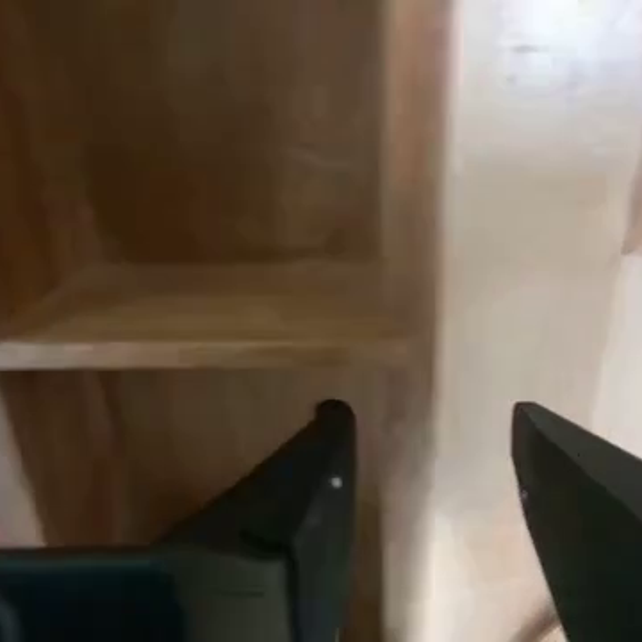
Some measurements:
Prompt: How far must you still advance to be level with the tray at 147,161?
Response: about 1.2in

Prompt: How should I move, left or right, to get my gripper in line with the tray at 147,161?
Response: left

